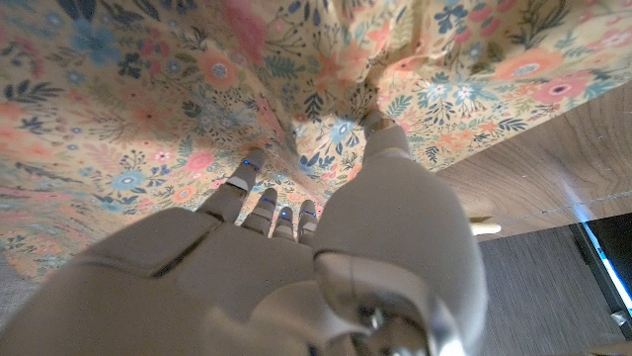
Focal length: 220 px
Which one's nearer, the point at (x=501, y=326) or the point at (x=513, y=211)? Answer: The point at (x=513, y=211).
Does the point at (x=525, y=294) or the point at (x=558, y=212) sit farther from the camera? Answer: The point at (x=525, y=294).
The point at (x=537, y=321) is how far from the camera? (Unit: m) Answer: Approx. 1.33 m.
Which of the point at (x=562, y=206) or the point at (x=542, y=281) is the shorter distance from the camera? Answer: The point at (x=562, y=206).
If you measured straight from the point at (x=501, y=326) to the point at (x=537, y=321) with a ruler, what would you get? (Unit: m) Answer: Approx. 0.20 m.
